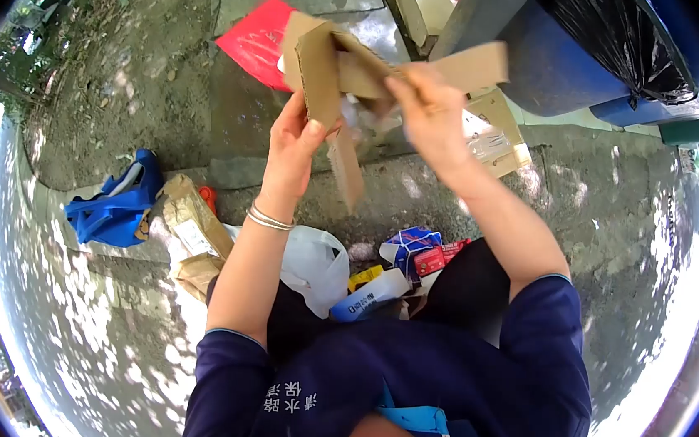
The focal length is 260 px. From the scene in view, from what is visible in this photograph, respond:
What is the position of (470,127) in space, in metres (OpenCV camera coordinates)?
(0.275, -0.205, 0.510)

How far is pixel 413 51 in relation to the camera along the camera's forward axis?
60.6 centimetres

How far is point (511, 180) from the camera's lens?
0.623m

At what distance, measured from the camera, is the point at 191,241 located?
54.6 centimetres

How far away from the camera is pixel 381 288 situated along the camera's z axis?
20.60 inches

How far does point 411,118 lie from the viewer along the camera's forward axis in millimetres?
246

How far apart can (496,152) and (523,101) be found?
0.821 ft

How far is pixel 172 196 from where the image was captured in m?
0.529

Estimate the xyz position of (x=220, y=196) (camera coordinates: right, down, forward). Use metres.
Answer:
(-0.343, -0.056, 0.620)

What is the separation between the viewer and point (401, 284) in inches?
20.79

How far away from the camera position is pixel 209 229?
21.49 inches

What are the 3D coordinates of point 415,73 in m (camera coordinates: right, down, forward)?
(0.067, -0.147, 0.225)

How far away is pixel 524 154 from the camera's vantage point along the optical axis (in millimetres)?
489
